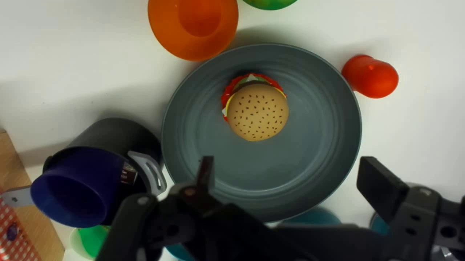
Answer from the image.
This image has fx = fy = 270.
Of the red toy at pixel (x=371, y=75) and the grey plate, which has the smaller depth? the red toy
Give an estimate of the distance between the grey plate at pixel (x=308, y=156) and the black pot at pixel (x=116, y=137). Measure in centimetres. approx. 25.3 cm
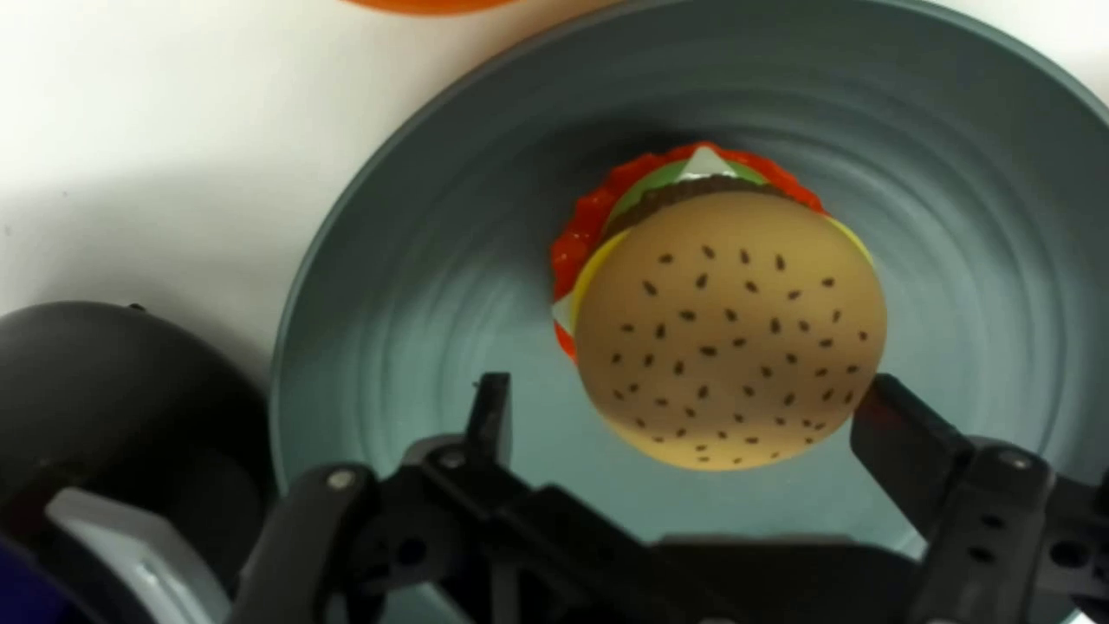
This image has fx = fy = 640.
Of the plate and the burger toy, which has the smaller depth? the burger toy
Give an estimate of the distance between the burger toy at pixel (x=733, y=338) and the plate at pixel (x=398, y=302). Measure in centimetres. approx. 10.0 cm
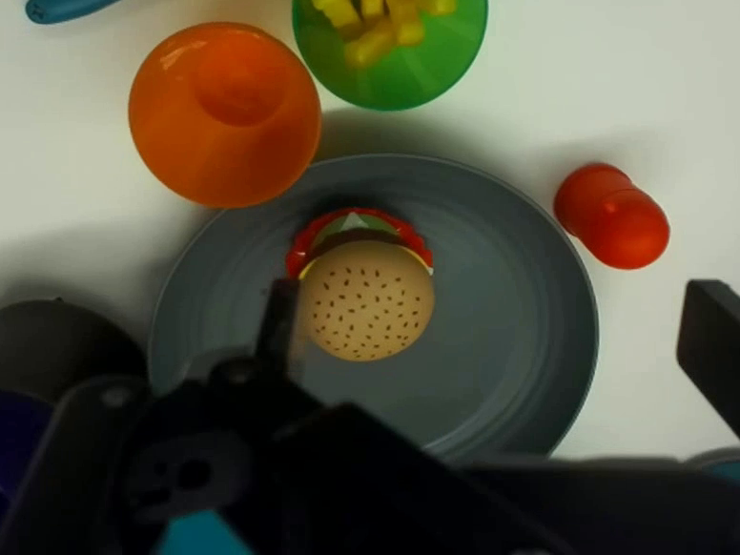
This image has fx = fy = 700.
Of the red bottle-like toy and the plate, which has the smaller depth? the red bottle-like toy
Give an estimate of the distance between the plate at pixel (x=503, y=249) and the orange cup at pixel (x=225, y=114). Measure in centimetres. approx. 17.2 cm
